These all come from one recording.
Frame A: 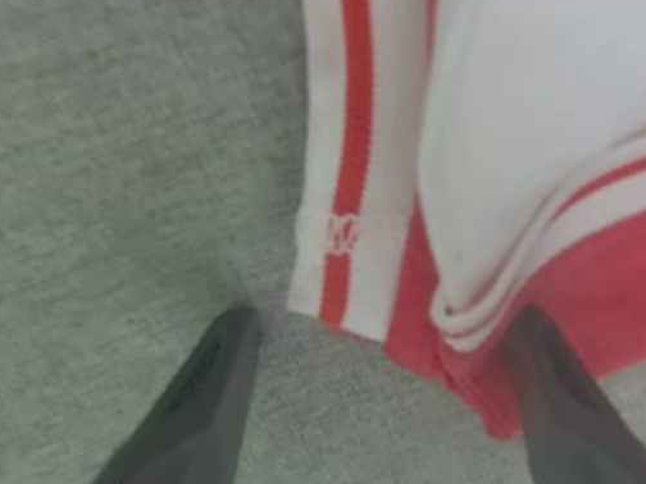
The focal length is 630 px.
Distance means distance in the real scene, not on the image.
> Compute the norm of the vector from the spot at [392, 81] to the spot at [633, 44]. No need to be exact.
4 centimeters
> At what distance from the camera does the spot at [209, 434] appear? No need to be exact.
8 centimeters
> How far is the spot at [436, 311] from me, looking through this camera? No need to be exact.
10 centimeters
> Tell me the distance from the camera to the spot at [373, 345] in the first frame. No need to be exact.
10 centimeters
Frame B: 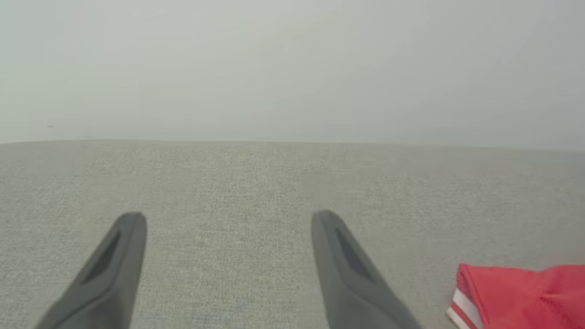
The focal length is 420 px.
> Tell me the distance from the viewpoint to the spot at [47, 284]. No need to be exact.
25 centimeters
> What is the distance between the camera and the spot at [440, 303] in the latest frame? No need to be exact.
26 centimeters
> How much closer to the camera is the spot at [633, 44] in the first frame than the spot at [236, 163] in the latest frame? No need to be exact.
34 centimeters
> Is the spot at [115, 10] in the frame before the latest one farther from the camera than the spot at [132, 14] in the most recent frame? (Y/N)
N
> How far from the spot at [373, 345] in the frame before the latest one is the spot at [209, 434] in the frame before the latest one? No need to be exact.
3 centimeters
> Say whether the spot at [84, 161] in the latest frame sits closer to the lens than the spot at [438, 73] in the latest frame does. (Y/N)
Y
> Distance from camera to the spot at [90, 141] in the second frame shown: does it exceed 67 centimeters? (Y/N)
N
